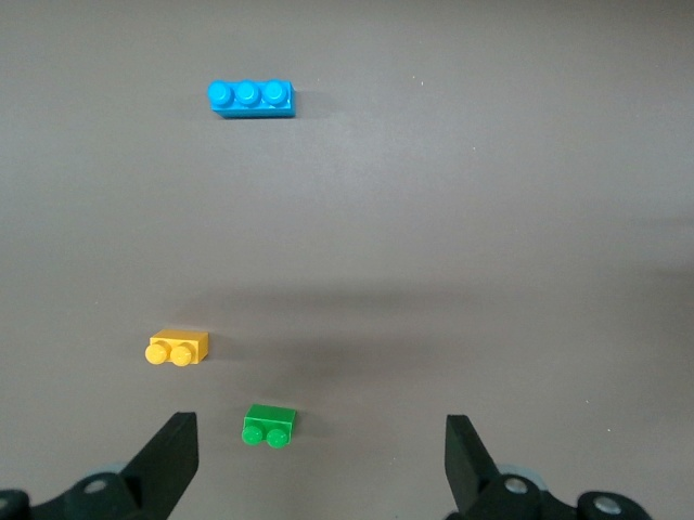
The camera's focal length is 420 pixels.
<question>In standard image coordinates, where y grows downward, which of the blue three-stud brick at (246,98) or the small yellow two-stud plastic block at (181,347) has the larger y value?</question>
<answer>The small yellow two-stud plastic block.</answer>
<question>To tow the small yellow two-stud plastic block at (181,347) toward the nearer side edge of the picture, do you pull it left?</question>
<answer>Yes.</answer>
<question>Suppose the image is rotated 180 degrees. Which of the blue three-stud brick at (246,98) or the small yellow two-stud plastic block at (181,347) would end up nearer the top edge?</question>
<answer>The small yellow two-stud plastic block.</answer>
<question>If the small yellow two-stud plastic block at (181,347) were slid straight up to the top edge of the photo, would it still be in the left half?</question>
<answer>Yes.</answer>
